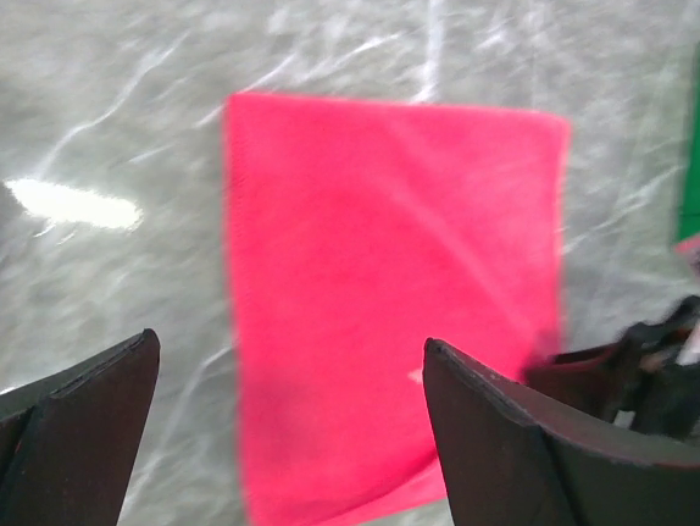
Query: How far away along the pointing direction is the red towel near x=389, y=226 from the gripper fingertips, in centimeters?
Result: The red towel near x=389, y=226 is 17.6 cm ahead.
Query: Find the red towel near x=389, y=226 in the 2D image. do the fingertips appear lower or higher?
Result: In the 2D image, the fingertips appear lower than the red towel near x=389, y=226.
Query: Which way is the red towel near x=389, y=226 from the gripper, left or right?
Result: Right.
